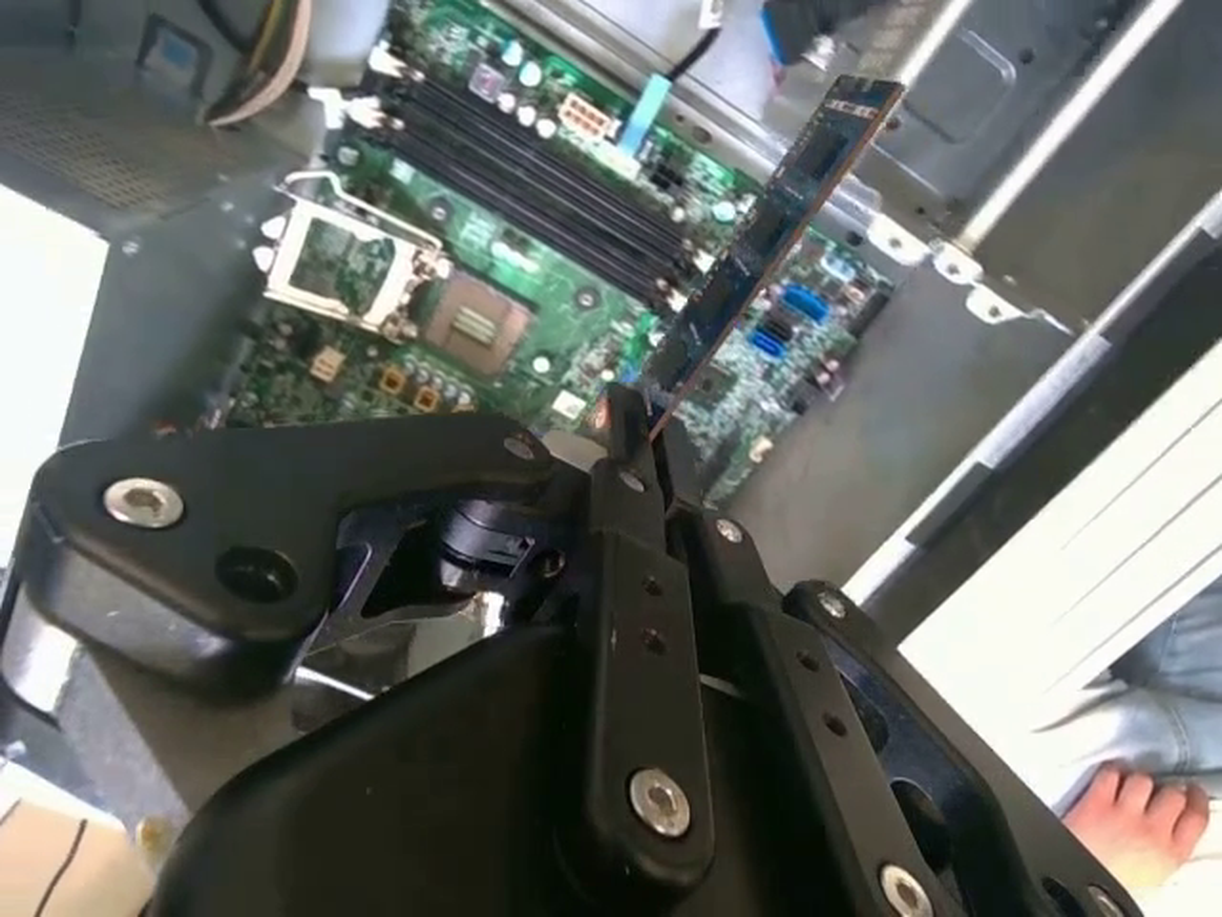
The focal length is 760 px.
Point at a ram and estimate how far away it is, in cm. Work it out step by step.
Position in the image: (774, 218)
Endpoints: (661, 384), (875, 79)
Span in pixels = sqrt((875 - 661)**2 + (384 - 79)**2) = 373 px
Real span ~ 6.7 cm
Distance from the camera = focal length * real span / span in pixels = 760 * 6.7 / 373 = 13.7 cm
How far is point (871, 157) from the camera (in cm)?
33.0
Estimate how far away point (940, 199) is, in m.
0.338
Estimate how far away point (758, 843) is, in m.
0.070
